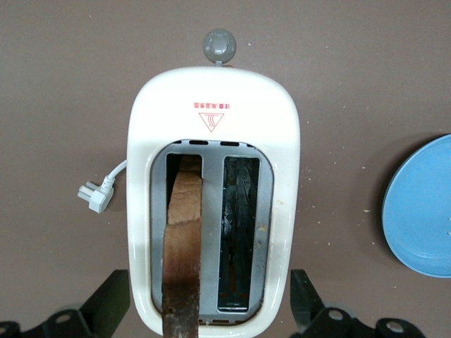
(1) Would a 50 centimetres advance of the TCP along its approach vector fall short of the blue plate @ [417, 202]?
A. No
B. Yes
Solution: A
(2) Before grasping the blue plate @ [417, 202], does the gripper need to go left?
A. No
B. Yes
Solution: A
